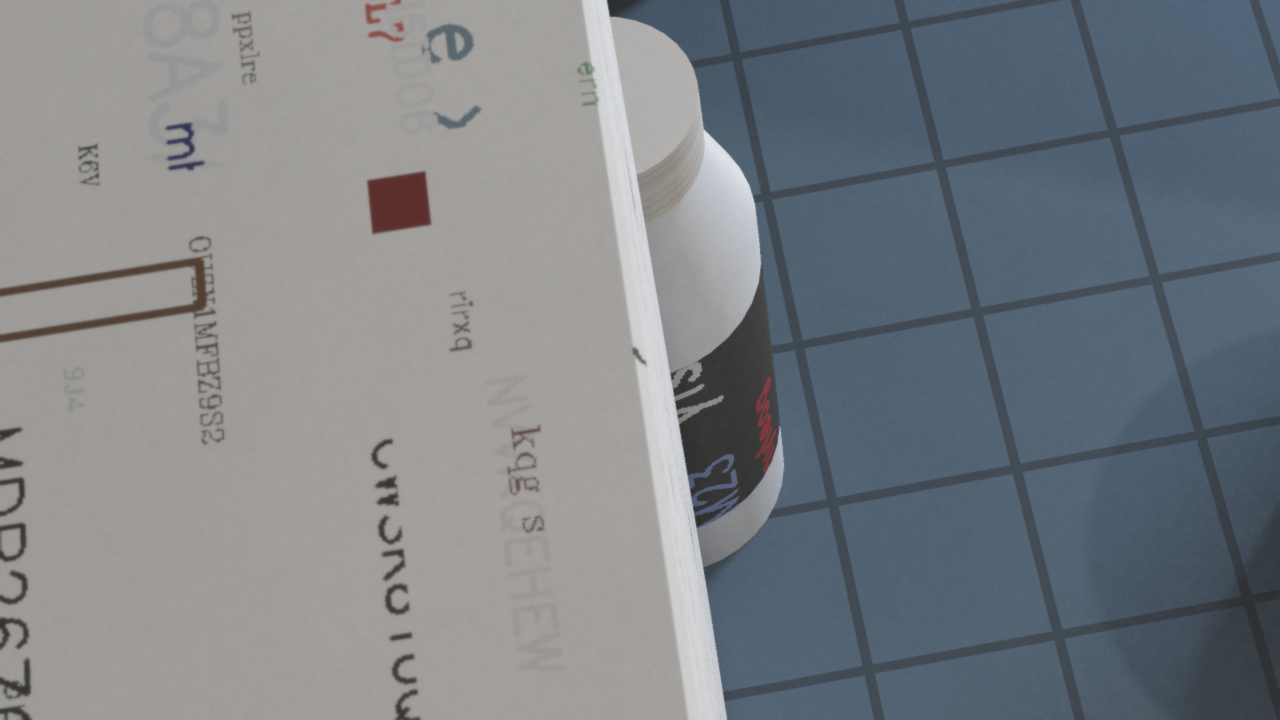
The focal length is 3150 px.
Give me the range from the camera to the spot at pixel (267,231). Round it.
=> 25 centimetres.
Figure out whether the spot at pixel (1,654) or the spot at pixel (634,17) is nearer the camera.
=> The spot at pixel (1,654).
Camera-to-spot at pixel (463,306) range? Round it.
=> 24 centimetres.
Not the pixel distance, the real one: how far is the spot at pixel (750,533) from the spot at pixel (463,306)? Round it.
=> 31 centimetres.
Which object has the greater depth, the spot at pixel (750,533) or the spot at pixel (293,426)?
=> The spot at pixel (750,533).
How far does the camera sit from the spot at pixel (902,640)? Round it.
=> 54 centimetres.
